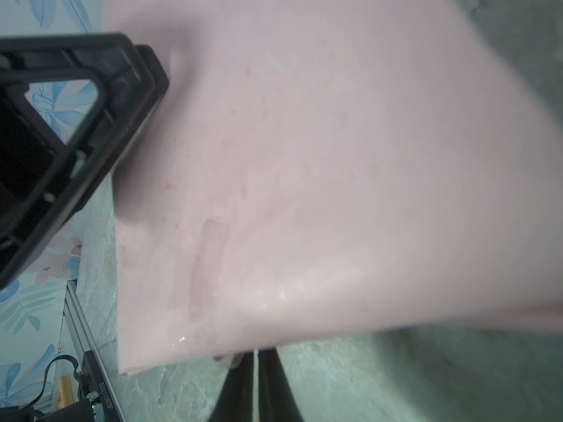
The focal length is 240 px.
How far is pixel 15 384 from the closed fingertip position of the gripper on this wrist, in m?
0.72

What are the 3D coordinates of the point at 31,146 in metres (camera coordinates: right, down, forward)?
(-0.102, -0.025, 0.086)

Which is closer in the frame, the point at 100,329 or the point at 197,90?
the point at 197,90

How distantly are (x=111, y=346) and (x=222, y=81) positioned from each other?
37.8cm

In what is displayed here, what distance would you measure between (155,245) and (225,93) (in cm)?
5.8

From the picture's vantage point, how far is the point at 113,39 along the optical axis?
60 mm

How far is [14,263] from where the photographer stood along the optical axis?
6.3cm

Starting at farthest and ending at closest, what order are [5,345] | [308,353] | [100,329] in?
1. [5,345]
2. [100,329]
3. [308,353]

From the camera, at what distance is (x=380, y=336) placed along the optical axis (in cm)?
11.2

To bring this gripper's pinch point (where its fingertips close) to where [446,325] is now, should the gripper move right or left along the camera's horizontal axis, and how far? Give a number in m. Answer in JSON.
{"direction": "right", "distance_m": 0.074}

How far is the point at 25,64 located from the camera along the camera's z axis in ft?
0.18

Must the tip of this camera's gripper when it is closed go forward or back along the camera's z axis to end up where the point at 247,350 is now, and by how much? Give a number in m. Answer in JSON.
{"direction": "back", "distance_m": 0.022}

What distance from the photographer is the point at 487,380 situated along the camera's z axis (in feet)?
0.30

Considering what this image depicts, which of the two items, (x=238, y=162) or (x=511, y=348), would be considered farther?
(x=511, y=348)

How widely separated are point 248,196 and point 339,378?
0.11m

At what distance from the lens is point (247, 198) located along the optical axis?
2.46 inches

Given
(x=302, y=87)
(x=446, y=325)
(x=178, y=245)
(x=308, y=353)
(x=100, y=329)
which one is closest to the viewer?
(x=302, y=87)

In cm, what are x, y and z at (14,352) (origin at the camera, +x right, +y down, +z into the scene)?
(-55.3, 27.6, 42.9)

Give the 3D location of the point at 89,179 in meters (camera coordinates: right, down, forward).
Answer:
(-0.062, -0.010, 0.070)

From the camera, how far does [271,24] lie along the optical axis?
6.1cm

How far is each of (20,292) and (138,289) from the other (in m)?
0.58

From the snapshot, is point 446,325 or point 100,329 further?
point 100,329

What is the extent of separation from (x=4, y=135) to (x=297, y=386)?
0.18 m

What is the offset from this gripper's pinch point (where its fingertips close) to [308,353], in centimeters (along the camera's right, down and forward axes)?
(2.5, 2.2, 3.7)

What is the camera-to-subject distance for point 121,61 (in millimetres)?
62

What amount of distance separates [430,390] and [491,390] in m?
0.02

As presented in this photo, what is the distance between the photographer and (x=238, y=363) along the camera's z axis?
0.07 metres
